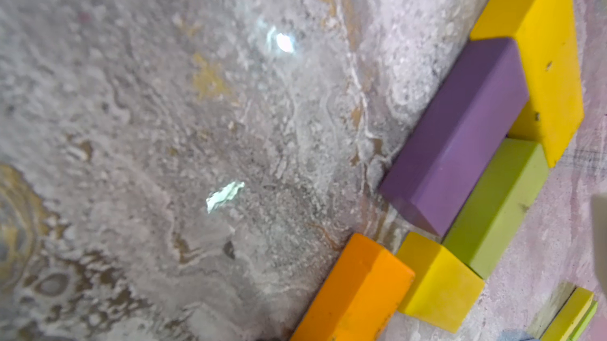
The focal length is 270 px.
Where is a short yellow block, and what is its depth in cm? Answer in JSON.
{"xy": [437, 282], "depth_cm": 11.3}
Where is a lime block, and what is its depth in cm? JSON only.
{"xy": [496, 206], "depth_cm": 12.4}
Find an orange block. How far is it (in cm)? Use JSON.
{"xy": [345, 307], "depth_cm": 9.0}
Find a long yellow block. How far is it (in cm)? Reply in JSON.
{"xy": [543, 50], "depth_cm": 9.7}
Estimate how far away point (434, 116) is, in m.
0.094
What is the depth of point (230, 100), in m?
0.065
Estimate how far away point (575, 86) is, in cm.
11.9
